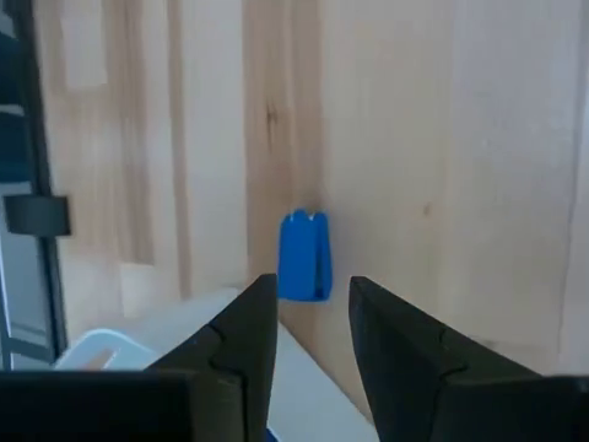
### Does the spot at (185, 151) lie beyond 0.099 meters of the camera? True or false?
True

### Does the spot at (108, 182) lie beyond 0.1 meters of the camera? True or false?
True

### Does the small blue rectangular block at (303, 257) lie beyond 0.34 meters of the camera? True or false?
False

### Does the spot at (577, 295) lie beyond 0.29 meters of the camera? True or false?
False

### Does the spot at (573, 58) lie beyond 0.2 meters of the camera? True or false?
False

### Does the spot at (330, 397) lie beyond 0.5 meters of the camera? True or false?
False

